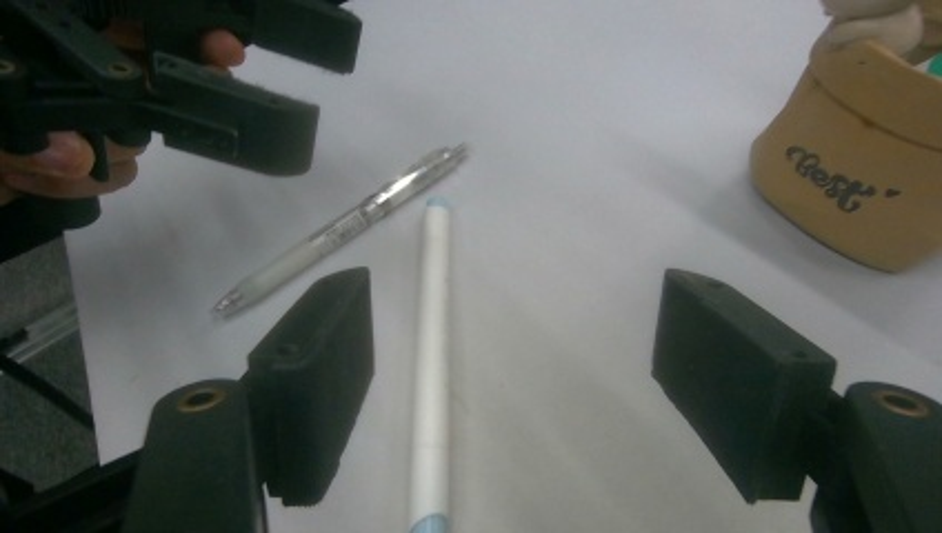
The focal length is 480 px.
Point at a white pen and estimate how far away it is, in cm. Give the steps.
Location: (436, 165)
Edges: (217, 312), (466, 145)
Size in pixels = sqrt((466 - 217)^2 + (312 - 145)^2) = 300 px
Physical size ≈ 14.6 cm
Depth = focal length * physical size / size in pixels = 480 * 14.6 / 300 = 23.4 cm
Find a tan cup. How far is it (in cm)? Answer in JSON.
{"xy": [845, 158], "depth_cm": 16.5}
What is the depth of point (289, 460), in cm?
6.9
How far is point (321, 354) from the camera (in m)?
0.071
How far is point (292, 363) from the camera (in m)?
0.067
